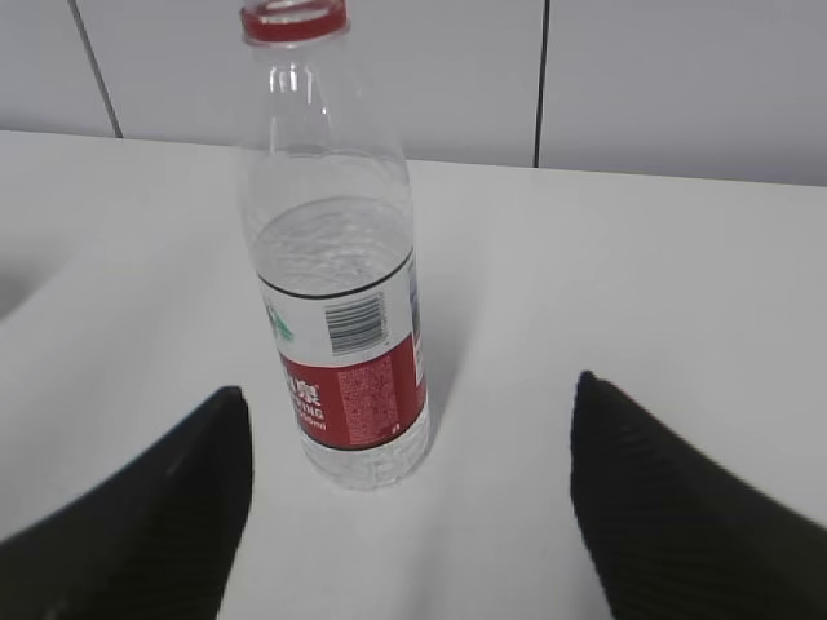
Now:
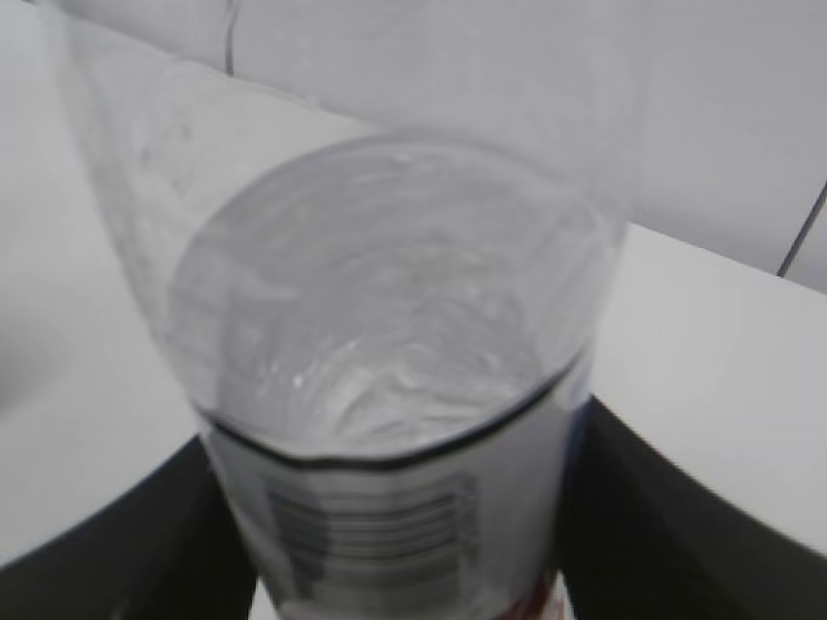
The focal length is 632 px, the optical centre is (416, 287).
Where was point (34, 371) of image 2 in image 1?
[143, 365]
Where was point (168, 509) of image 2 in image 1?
on the gripper
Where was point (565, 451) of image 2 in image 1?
on the gripper
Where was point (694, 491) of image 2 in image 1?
on the gripper
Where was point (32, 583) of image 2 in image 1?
on the gripper
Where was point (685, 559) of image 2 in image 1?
on the gripper
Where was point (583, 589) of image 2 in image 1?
on the gripper
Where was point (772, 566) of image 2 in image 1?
on the gripper
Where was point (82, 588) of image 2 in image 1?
on the gripper
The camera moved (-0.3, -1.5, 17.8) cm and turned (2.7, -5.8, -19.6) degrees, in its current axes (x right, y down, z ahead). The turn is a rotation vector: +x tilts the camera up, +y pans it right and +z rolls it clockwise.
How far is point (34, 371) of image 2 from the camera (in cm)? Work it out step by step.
In image 1: (143, 365)
Lens distortion: small
Without the rotation = (143, 365) rotated by (-2.7, 5.8, 19.6) degrees = (199, 309)
Disparity in x = 199 - 34 = 165 px
Pixels from centre = 199 - 416 = -217 px
Depth = (focal length * move right - pixels from centre * move ahead) / disparity = (632 * (-0.3) - (-217) * 17.8) / 165 = (-189.6 - (-3862.6)) / 165 = 3673 / 165 = 22.3 cm
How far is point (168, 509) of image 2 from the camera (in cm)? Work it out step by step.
In image 1: it moves with the camera, so can't triangulate
Depth by eye: about 7.8 cm
